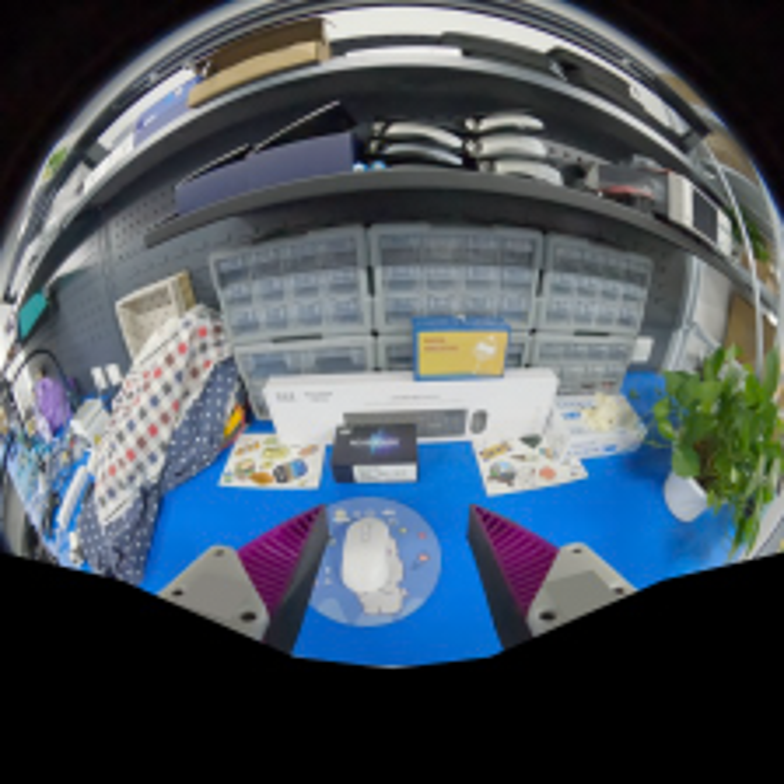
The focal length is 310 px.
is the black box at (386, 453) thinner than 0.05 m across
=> No.
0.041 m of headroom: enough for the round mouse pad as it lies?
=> Yes.
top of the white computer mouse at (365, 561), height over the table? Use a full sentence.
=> Measured up from the table, the highest point of the white computer mouse at (365, 561) is at 0.023 m.
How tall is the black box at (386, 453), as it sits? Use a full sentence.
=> The black box at (386, 453) stands 0.054 m high.
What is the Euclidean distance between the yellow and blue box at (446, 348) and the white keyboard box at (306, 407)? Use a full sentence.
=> The estimated distance from the white keyboard box at (306, 407) to the yellow and blue box at (446, 348) is 0.266 m.
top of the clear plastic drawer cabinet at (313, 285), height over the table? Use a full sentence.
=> The top of the clear plastic drawer cabinet at (313, 285) is 0.370 m above the table.
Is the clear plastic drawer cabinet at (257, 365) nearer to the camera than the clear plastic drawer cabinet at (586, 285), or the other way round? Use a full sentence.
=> The clear plastic drawer cabinet at (586, 285) and the clear plastic drawer cabinet at (257, 365) differ in depth, and the closer of them is the clear plastic drawer cabinet at (586, 285).
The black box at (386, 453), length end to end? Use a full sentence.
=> The physical length of the black box at (386, 453) comes to roughly 0.133 m.
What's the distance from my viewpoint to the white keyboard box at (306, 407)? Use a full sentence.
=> Looking through the camera, the white keyboard box at (306, 407) is about 0.535 m away.
